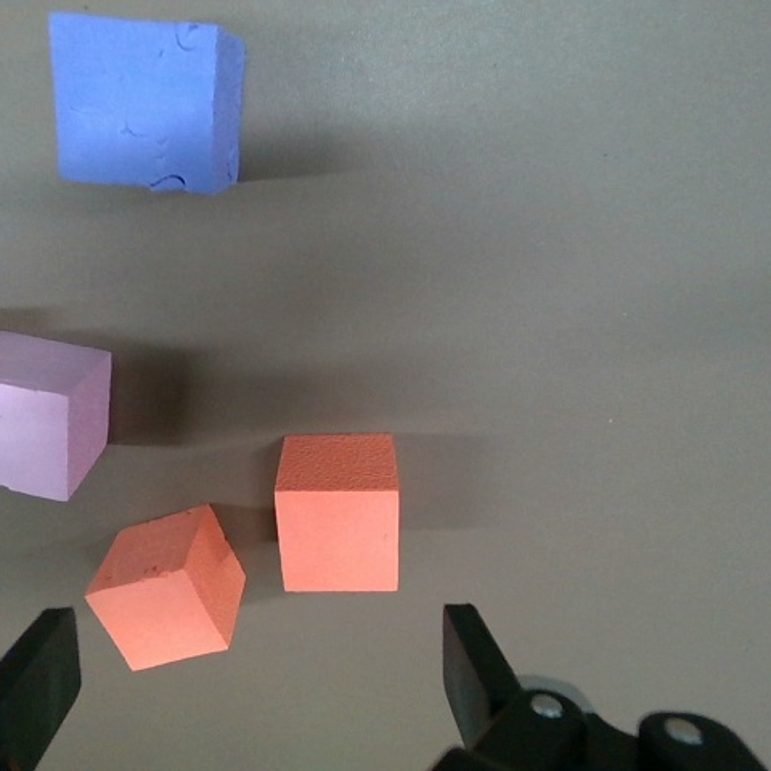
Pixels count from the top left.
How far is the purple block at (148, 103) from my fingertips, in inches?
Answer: 7.3 in
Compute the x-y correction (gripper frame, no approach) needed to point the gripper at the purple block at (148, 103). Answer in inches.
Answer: left by 1.8 in, up by 6.2 in
